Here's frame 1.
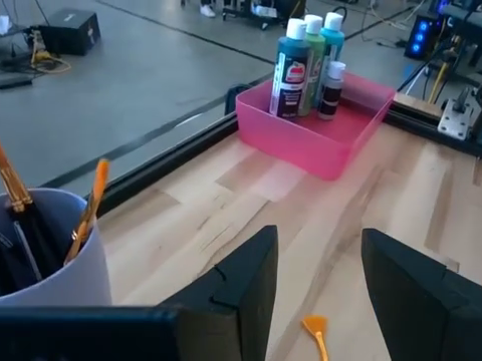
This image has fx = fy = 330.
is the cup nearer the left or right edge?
left

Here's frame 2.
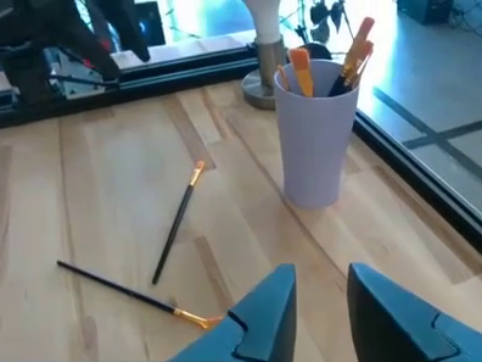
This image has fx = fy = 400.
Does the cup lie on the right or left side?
right

